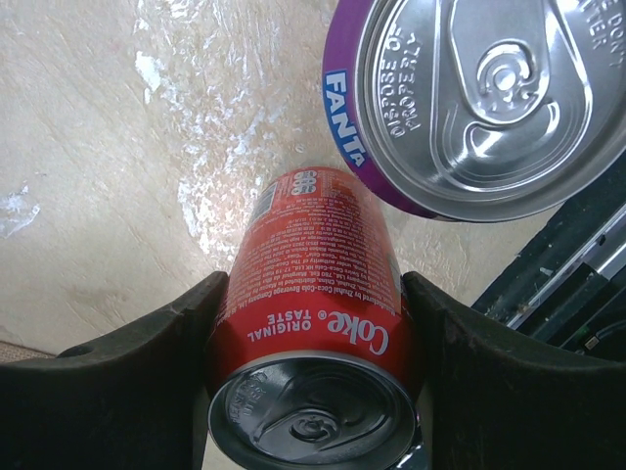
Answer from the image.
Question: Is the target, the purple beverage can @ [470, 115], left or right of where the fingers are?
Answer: right

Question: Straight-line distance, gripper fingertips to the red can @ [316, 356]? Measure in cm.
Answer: ~6.4 centimeters

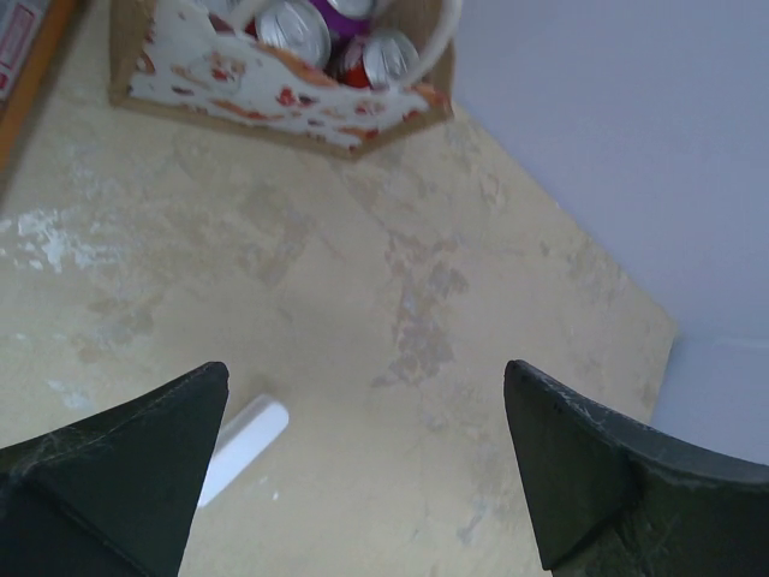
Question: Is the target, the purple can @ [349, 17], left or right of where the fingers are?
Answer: left

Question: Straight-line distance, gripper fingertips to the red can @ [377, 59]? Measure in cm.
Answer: ~28.4 centimeters

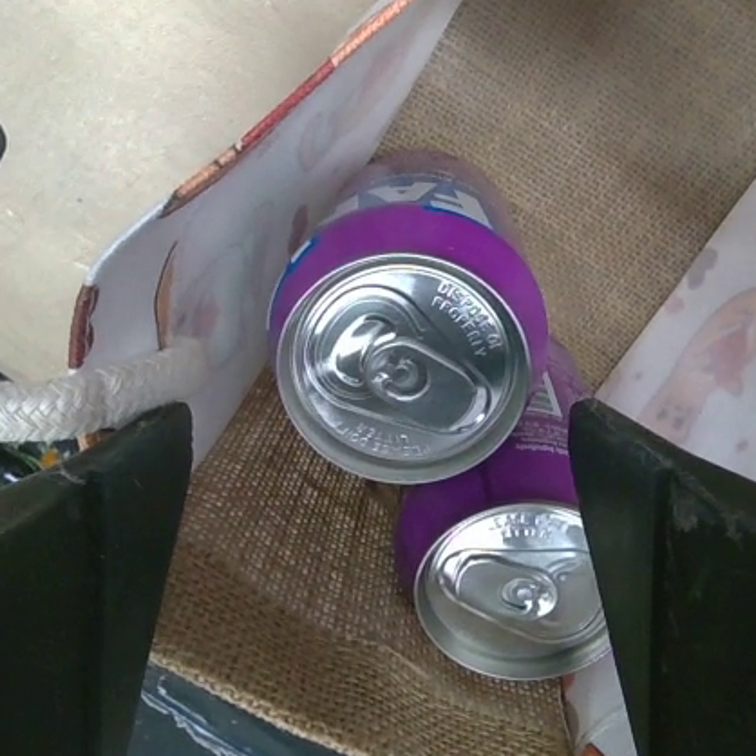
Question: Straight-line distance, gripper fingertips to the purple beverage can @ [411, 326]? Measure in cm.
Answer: ~1.9 centimeters

